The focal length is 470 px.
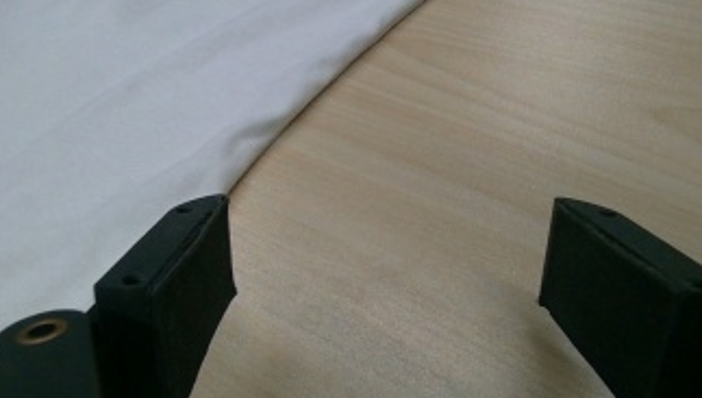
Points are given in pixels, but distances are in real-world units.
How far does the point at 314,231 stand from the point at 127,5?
156mm

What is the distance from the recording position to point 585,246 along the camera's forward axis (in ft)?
0.27

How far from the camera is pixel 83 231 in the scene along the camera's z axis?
5.41 inches

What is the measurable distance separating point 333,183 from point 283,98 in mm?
41

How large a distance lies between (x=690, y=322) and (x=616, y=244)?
0.01 m

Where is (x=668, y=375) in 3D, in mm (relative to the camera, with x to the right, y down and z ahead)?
(44, 24, 66)

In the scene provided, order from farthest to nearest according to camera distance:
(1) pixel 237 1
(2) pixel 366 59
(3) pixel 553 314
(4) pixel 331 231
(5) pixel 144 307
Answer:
(1) pixel 237 1
(2) pixel 366 59
(4) pixel 331 231
(3) pixel 553 314
(5) pixel 144 307

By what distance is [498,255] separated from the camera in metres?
0.12

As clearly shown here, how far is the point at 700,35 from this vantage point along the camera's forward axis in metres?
0.17

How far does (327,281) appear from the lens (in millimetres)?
124

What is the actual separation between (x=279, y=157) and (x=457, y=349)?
3.08 inches

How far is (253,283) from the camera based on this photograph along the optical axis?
12.5cm

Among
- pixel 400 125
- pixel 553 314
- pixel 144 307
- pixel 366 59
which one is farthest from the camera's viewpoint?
pixel 366 59

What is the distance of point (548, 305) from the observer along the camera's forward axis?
11.1cm

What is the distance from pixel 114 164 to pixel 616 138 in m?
0.16

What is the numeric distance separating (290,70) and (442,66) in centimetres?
5.5

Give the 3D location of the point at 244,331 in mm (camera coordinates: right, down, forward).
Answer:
(-27, 33, 118)

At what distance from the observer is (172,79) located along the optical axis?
176 millimetres

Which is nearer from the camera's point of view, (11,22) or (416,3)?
(416,3)

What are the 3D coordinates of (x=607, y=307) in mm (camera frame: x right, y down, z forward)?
(41, 17, 76)

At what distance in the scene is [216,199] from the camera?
0.09 meters

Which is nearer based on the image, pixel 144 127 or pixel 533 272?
pixel 533 272

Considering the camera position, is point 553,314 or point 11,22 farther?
point 11,22
